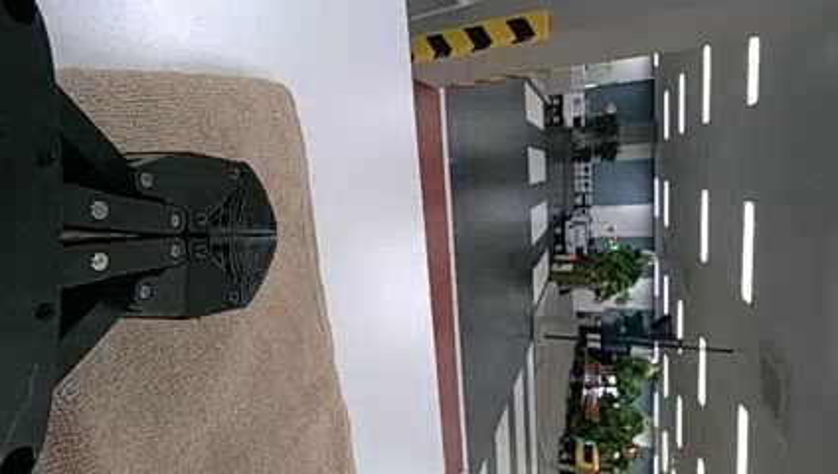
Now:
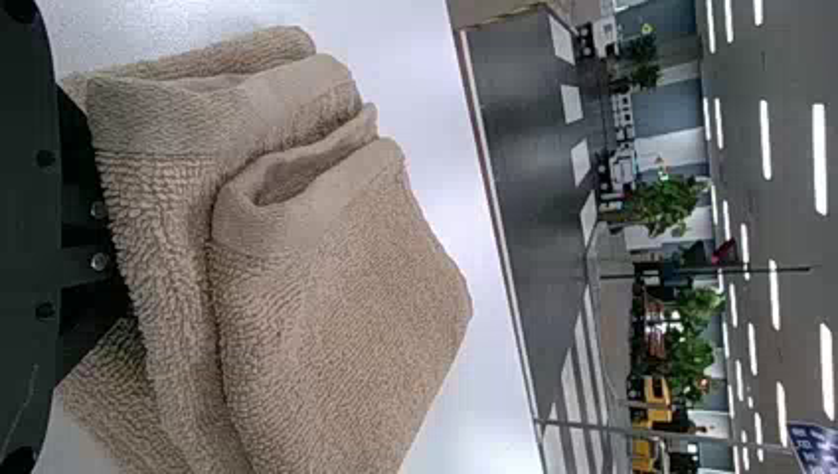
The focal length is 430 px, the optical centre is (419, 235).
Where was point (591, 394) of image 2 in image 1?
[524, 453]
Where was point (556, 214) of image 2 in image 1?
[510, 270]
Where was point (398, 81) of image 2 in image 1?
[348, 189]
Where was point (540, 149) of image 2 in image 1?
[502, 205]
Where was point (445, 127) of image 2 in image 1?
[390, 226]
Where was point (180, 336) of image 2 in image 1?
out of view
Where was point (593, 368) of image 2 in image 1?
[529, 426]
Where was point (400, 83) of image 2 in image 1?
[349, 190]
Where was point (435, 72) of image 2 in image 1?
[388, 174]
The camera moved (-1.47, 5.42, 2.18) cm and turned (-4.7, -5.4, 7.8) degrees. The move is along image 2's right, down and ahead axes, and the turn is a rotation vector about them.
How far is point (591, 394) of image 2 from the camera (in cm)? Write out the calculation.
Match in image 1: (524, 453)
Lens distortion: small
With the camera's turn undone = (524, 453) rotated by (4.7, 5.4, -7.8) degrees = (590, 398)
Shift in y = 398 - 394 = 4 px, too small to triangulate
Estimated depth ≈ 485.6 cm
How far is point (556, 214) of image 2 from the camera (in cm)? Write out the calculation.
Match in image 1: (510, 270)
Lens distortion: small
With the camera's turn undone = (510, 270) rotated by (4.7, 5.4, -7.8) degrees = (555, 219)
Shift in y = 219 - 214 = 5 px, too small to triangulate
Estimated depth ≈ 431.4 cm
